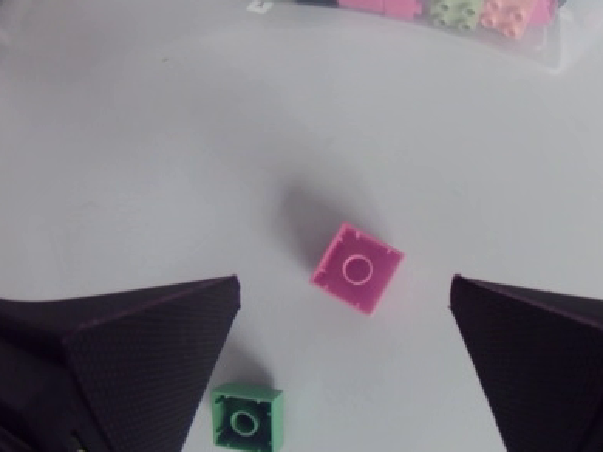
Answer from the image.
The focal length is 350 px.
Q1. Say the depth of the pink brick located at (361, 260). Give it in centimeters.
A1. 15.5 cm

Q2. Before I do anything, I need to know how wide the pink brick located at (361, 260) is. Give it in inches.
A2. 1.2 in

